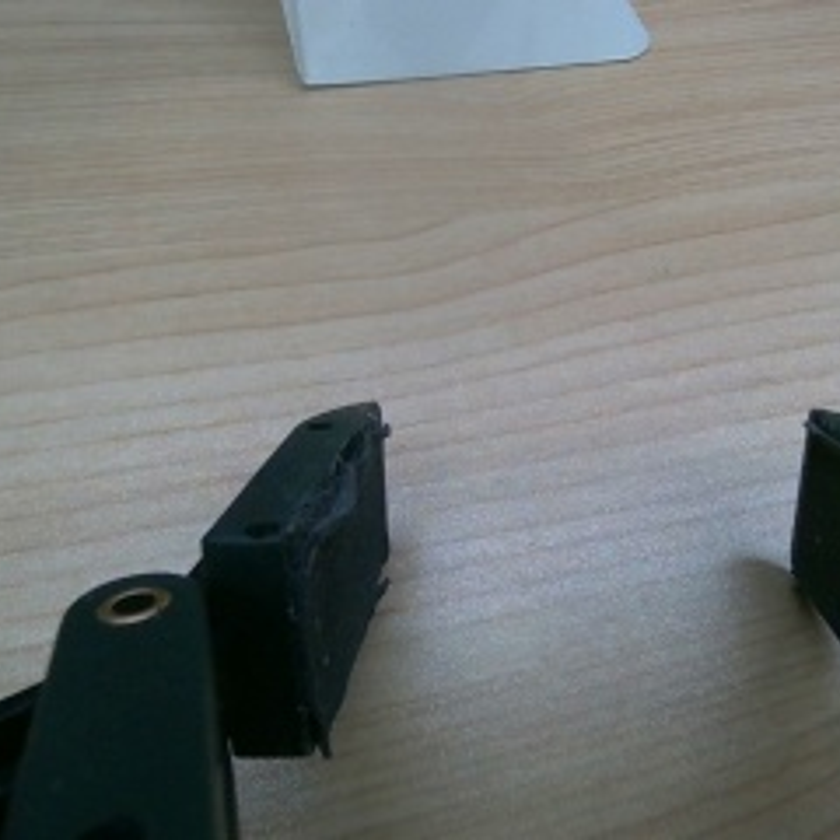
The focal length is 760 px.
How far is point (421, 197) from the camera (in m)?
0.15
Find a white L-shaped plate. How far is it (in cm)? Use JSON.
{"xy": [365, 43], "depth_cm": 17.9}
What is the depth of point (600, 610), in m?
0.10
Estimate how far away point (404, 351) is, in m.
0.13
